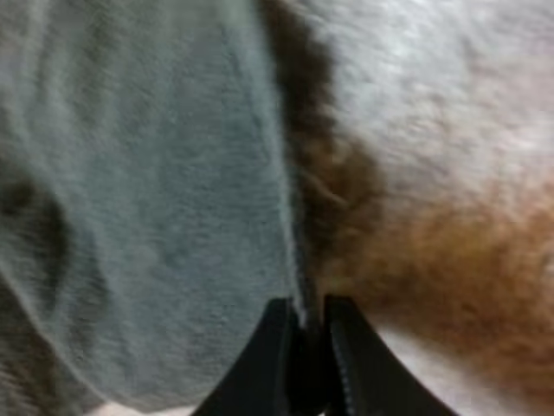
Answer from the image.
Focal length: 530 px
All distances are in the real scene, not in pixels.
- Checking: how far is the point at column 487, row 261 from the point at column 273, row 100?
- 2.3 inches
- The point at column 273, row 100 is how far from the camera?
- 4.5 inches
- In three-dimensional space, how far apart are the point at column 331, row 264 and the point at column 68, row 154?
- 4.0 inches
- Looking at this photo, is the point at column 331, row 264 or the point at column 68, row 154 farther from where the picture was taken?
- The point at column 68, row 154
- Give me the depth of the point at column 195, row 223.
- 5.8 inches
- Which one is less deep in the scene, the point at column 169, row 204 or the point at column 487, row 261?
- The point at column 487, row 261
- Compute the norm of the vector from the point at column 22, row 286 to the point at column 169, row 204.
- 3.7 inches
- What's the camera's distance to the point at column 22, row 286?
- 8.2 inches
